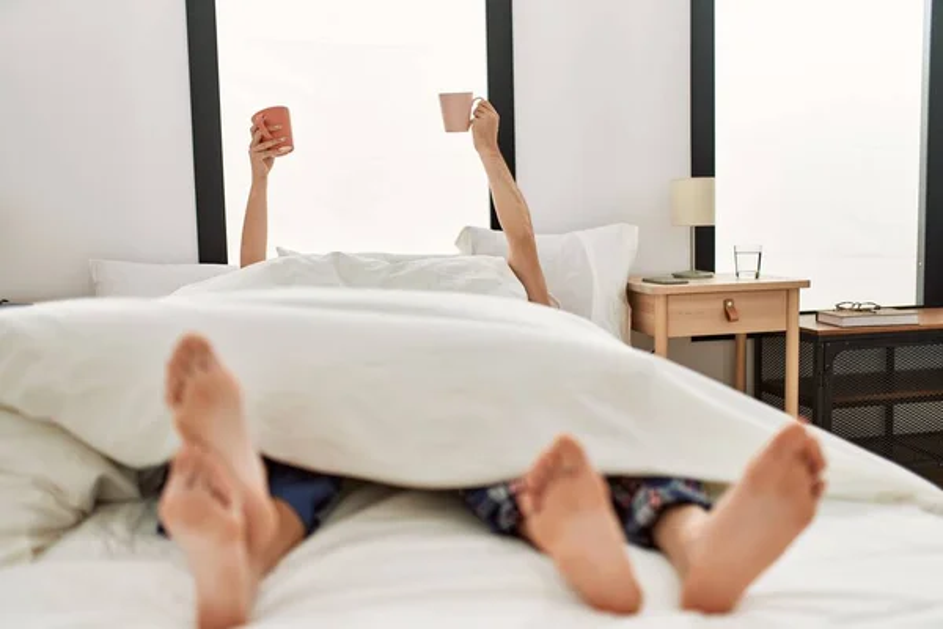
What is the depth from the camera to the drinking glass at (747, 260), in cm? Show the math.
Edges: (747, 245), (747, 279)
Real span across the view ≈ 11.5 cm
Apparent span = 279 − 245 = 34 px
Focal length ≈ 850 px
Depth = focal length × real span ÷ apparent span = 850 × 11.5 ÷ 34 = 287.5 cm
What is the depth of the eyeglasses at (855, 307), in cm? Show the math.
Edges: (834, 306), (881, 307)
Real span across the view ≈ 15.9 cm
Apparent span = √((881 − 834)² + (307 − 306)²) = 47 px
Depth = focal length × real span ÷ apparent span = 850 × 15.9 ÷ 47 = 287.6 cm
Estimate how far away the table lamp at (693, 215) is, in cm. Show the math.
Edges: (693, 176), (693, 279)
Real span across the view ≈ 33.3 cm
Apparent span = 279 − 176 = 103 px
Depth = focal length × real span ÷ apparent span = 850 × 33.3 ÷ 103 = 274.8 cm
